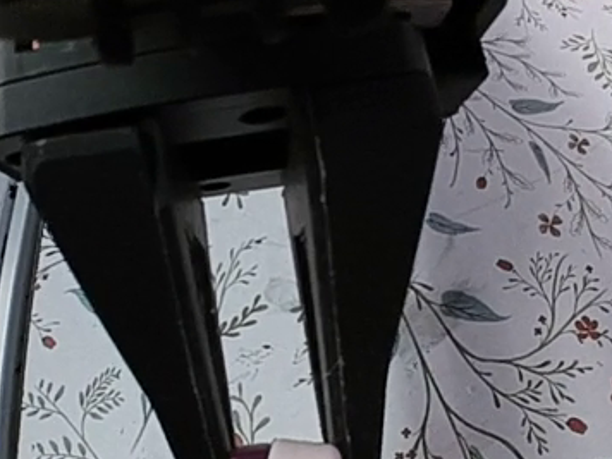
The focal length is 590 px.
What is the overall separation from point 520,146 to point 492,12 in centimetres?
22.9

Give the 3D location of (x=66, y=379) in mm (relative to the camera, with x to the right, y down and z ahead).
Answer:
(-111, 69, 251)

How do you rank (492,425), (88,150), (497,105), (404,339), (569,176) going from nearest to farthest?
(88,150)
(492,425)
(404,339)
(569,176)
(497,105)

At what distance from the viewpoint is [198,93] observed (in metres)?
0.082

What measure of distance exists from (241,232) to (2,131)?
0.211 m

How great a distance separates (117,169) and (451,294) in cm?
20.8

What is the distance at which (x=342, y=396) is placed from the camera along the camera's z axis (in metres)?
0.093

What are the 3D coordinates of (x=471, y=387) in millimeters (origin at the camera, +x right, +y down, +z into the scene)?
(71, 67, 237)

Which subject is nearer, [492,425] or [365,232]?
[365,232]

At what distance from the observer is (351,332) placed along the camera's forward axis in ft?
0.298

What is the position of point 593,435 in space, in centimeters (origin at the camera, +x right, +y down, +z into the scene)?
(12.4, 8.6, 21.9)

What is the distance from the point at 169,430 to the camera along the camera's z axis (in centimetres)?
9.0

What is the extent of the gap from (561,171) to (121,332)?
27.4 cm

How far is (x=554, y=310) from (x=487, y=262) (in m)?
0.040

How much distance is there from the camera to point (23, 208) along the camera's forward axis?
310 millimetres

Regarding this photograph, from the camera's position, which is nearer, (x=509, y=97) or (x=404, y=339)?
(x=404, y=339)

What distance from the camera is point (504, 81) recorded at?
0.339 meters

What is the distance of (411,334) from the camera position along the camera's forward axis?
0.253 meters

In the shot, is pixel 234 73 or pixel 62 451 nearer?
pixel 234 73

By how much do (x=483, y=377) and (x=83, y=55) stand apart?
8.34 inches

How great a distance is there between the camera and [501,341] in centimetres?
24.8

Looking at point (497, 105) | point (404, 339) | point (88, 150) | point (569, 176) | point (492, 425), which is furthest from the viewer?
point (497, 105)

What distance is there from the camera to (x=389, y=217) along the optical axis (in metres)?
0.089
